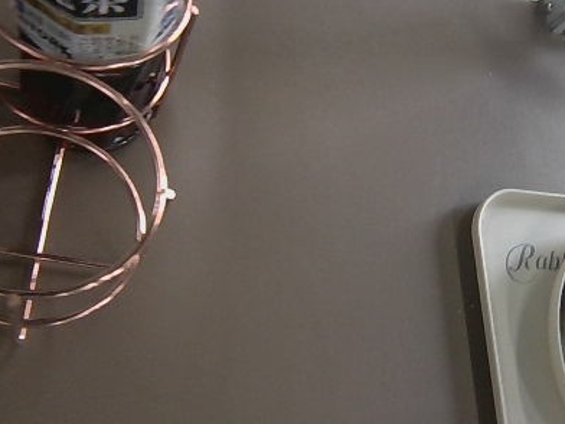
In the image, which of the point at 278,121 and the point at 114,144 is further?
the point at 278,121

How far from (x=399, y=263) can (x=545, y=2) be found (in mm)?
284

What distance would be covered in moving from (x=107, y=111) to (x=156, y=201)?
4.9 cm

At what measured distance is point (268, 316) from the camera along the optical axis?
35.9 centimetres

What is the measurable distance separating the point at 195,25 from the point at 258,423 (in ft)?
0.763

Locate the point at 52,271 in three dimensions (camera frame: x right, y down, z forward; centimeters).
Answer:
(-10.9, 2.8, 33.0)

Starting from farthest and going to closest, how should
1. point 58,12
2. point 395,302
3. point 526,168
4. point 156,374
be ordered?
point 526,168 → point 395,302 → point 156,374 → point 58,12

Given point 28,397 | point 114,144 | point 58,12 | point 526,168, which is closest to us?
point 58,12

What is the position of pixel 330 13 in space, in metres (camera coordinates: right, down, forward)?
(0.033, -0.134, 0.450)

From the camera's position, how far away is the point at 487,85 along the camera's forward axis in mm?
477

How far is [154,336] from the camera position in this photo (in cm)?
33.6

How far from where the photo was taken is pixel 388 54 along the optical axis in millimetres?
455

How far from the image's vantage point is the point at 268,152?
395 millimetres

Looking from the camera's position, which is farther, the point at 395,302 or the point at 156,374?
the point at 395,302

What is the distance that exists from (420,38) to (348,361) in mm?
240

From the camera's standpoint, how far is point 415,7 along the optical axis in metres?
0.480

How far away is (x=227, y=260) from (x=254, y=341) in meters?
0.045

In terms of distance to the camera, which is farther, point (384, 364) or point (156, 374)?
point (384, 364)

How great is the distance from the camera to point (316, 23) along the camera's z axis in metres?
0.442

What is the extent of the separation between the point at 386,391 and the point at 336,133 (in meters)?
0.158

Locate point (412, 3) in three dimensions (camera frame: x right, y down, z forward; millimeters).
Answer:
(95, -152, 481)

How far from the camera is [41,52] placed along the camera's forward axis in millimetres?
287

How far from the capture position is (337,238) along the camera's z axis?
0.390 m
